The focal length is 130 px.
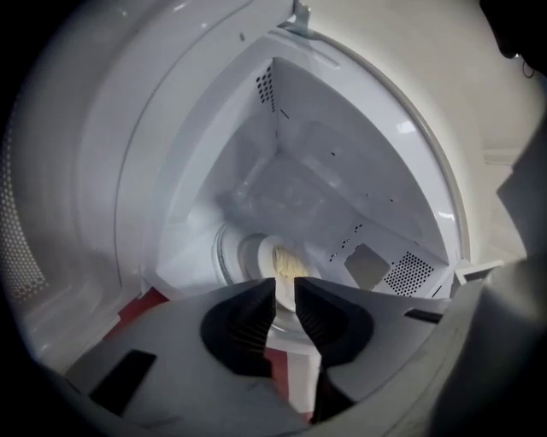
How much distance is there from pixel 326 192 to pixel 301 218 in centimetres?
9.2

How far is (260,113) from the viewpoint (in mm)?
87

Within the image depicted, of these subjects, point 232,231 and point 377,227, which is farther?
point 377,227

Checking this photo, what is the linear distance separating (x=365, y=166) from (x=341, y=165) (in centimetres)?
4.8

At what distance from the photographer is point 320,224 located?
0.338m

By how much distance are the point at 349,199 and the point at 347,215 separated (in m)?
0.060

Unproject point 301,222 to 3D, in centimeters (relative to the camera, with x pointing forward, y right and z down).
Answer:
(33.7, 5.9, 1.7)

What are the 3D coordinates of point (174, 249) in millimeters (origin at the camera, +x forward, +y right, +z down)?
(94, -92, 30)

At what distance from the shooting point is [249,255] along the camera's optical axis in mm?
170

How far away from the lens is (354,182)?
8.15 inches

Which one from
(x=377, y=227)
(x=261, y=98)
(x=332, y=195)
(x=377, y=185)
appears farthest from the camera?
(x=332, y=195)

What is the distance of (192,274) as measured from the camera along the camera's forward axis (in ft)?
0.338

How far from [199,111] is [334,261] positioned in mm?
367

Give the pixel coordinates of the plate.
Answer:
(284, 260)

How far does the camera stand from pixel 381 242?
0.218 m

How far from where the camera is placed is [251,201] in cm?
31.6

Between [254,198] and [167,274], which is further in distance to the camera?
[254,198]

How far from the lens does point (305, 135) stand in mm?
159
